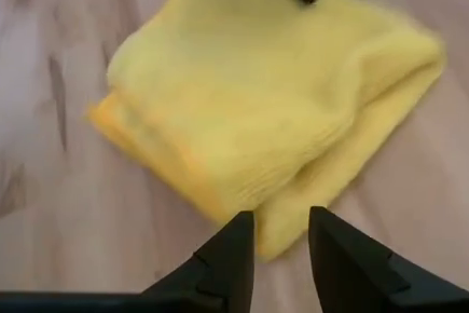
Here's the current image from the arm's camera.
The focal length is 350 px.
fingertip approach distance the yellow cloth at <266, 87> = 80 mm
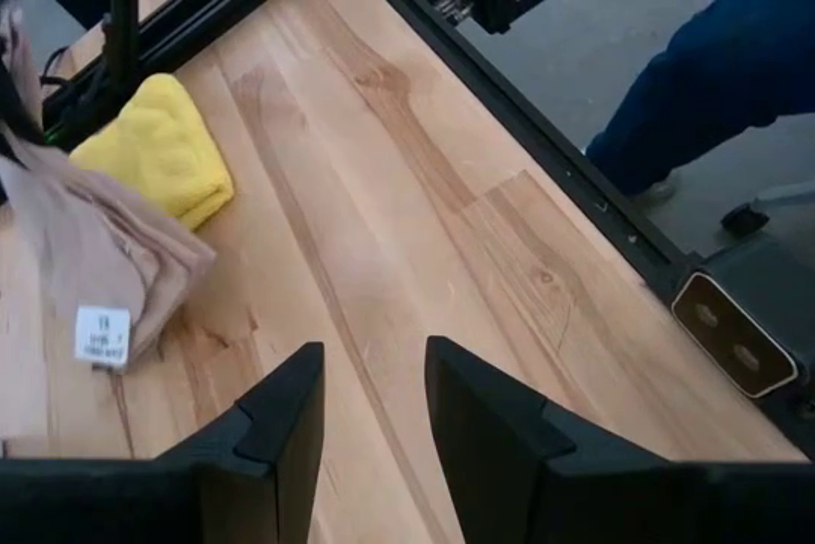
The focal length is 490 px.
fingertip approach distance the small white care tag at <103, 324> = 189 mm
